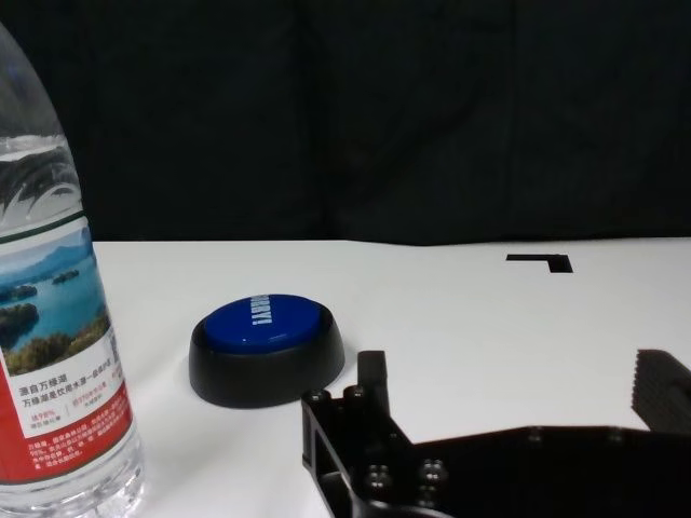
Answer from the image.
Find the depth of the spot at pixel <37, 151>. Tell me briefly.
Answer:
From the viewpoint of this photo, the spot at pixel <37, 151> is 21.2 cm away.
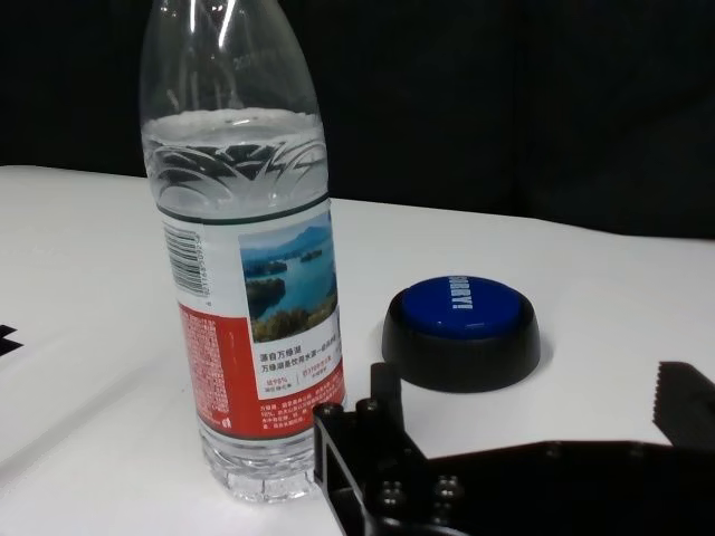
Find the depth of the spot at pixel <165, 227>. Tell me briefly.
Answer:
From the viewpoint of this photo, the spot at pixel <165, 227> is 23.6 cm away.
